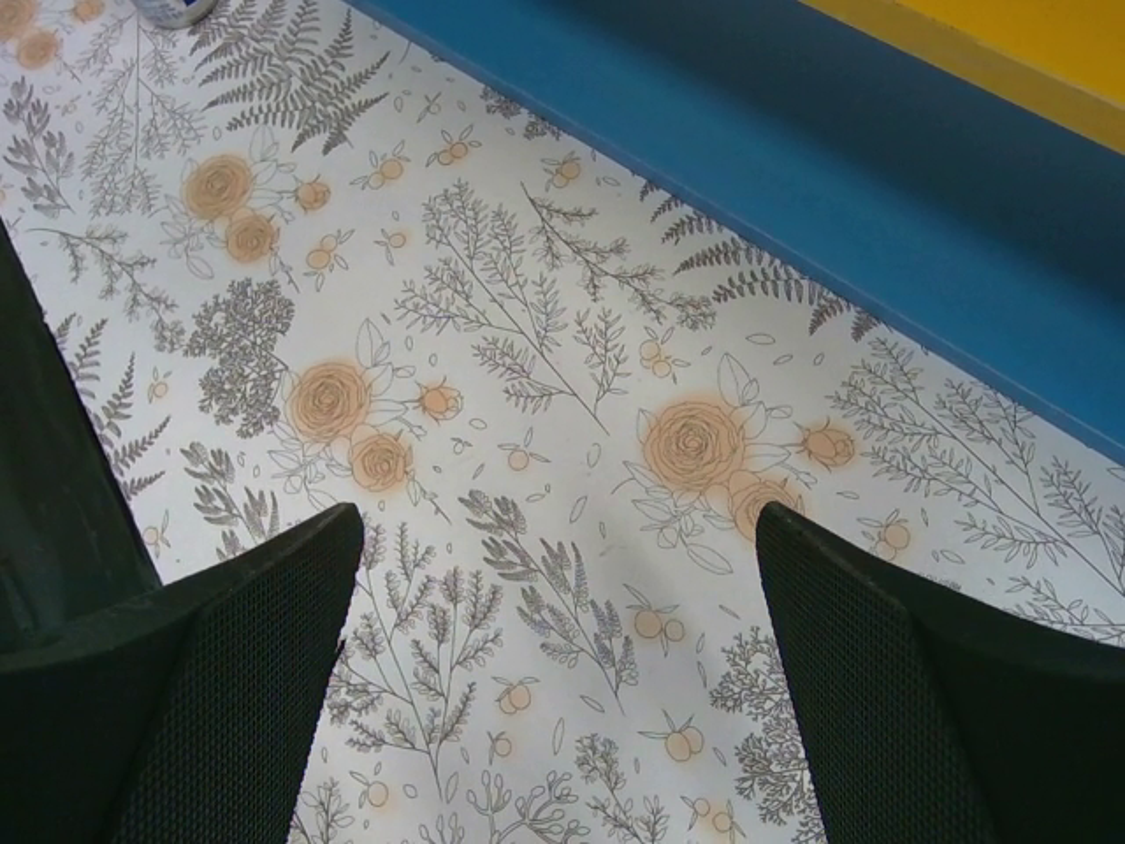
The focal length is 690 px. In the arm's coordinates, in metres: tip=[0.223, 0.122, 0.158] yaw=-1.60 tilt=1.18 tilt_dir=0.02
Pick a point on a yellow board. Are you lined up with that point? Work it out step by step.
Yellow board: at (1048, 57)
Spot straight below the gripper: (604, 581)
Error right in the picture ≈ 0.121 m
Error up in the picture ≈ 0.112 m
Picture right, in the arm's axes = (cos(yaw), sin(yaw)) = (cos(-1.60), sin(-1.60)) = (-0.029, -1.000)
Picture up, in the arm's axes = (-sin(yaw), cos(yaw)) = (1.000, -0.029)
Move = error right · picture right + error up · picture up = 0.121 · (-0.029, -1.000) + 0.112 · (1.000, -0.029) = (0.108, -0.124) m
New position = tip + move = (0.223, 0.122) + (0.108, -0.124) = (0.331, -0.002) m
Distance to move = √(0.108² + (-0.124)²) = 0.164 m
Lined up (within 0.02 m)? 0.164 ≥ 0.02, so no
